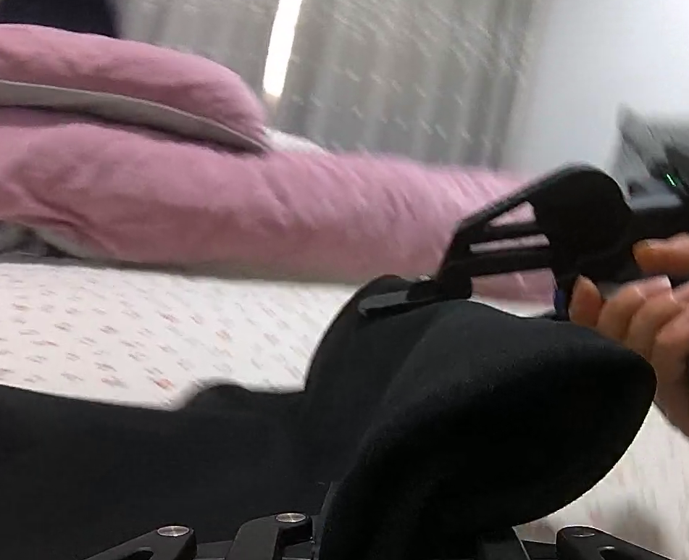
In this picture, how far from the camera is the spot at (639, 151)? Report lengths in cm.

Approximately 166.6 cm.

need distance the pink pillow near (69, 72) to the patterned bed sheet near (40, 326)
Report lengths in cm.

Approximately 39.8 cm.

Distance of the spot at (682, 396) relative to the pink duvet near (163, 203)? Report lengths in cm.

Approximately 60.0 cm.

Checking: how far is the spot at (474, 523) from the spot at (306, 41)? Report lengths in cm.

Approximately 248.4 cm.

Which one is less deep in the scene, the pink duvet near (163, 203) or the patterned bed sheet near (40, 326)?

The patterned bed sheet.

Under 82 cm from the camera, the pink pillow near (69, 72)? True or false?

True.

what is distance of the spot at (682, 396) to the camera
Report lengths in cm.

Approximately 17.5 cm.

